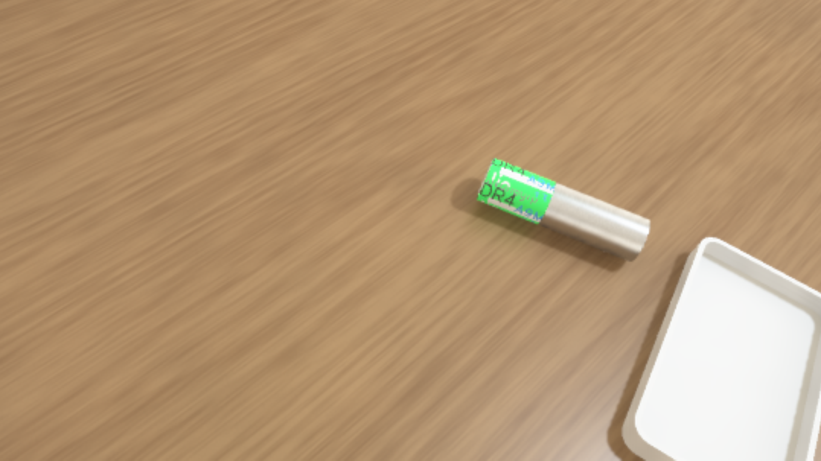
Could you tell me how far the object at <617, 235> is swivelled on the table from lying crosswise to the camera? 19 degrees.
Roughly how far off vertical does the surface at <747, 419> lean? 90 degrees.
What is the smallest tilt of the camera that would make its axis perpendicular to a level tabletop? 37 degrees.
